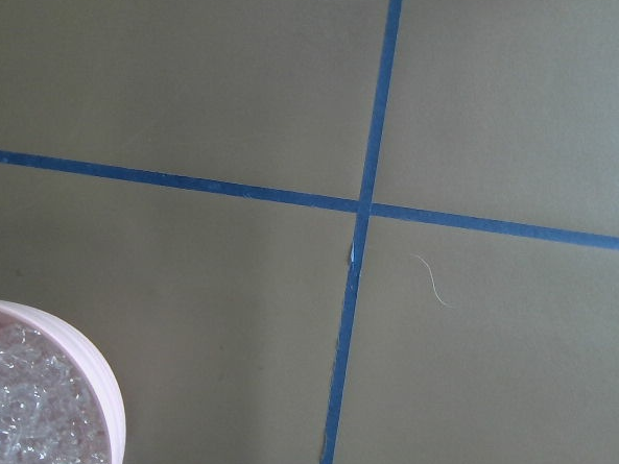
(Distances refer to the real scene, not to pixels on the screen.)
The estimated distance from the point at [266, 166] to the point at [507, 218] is 7.7 inches.
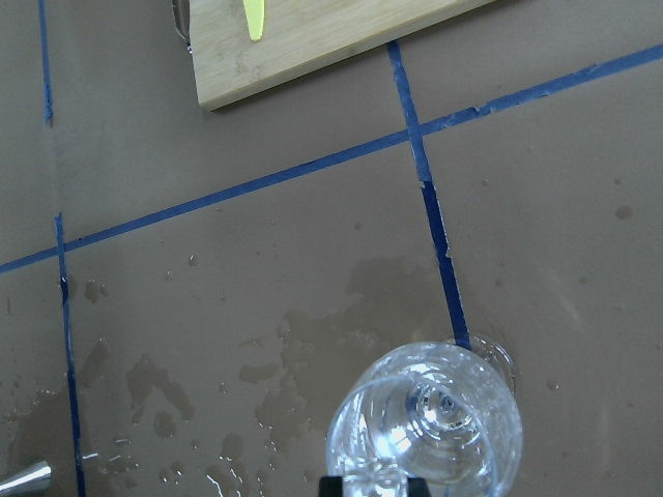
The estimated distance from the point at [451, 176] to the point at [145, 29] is 14.6 inches.
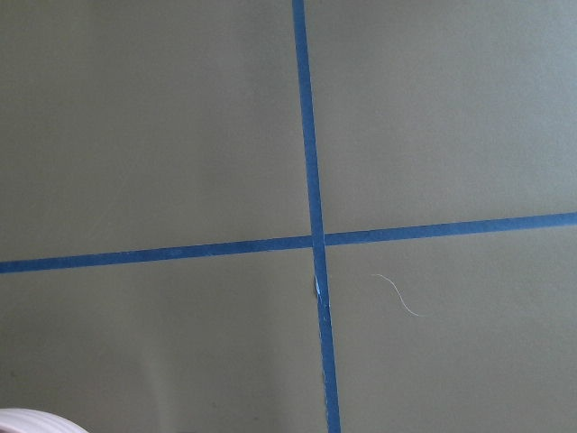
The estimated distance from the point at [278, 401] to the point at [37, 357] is 8.1 inches.
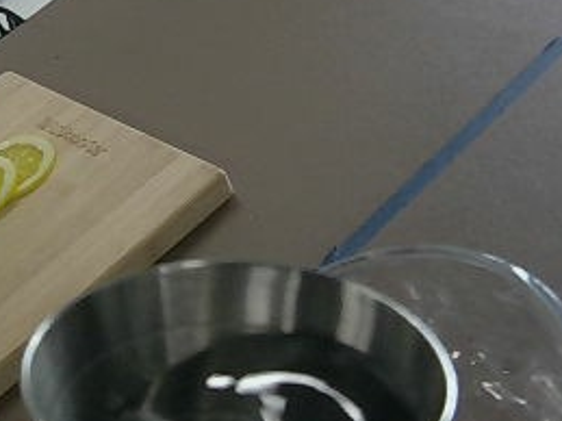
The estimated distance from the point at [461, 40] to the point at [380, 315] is 17.4 inches.
